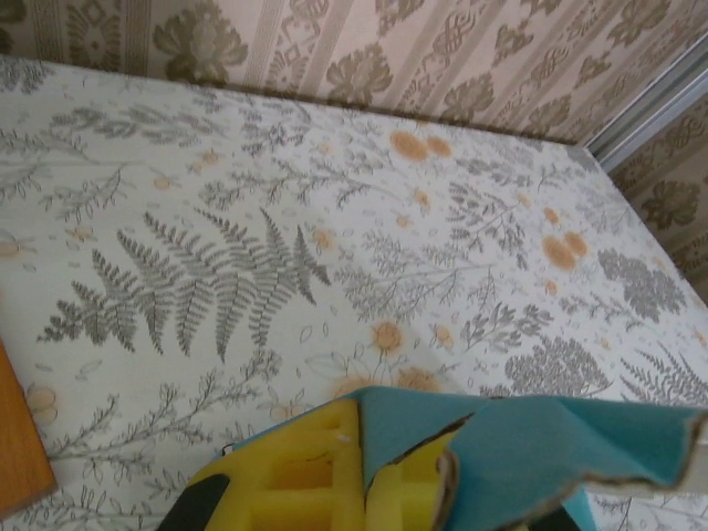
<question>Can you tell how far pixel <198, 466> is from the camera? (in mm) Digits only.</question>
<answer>195</answer>
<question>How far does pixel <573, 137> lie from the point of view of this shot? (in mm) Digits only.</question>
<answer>604</answer>
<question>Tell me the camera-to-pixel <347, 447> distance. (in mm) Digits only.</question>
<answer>71</answer>
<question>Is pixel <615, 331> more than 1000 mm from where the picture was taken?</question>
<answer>Nope</answer>
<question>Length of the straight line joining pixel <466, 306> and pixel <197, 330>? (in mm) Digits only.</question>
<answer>194</answer>
